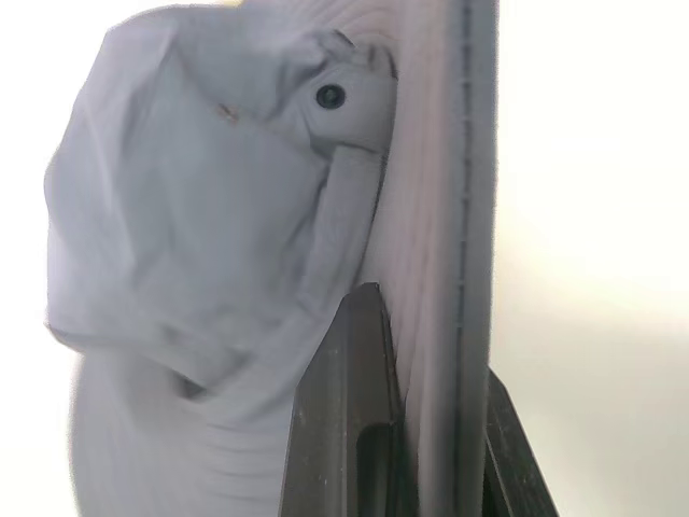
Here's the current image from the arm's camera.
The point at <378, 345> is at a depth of seven centimetres.
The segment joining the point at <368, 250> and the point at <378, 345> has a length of three centimetres.
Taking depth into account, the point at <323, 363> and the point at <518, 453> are three centimetres apart.
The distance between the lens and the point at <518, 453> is six centimetres.
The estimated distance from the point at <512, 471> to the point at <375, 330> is three centimetres.
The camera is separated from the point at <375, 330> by seven centimetres.
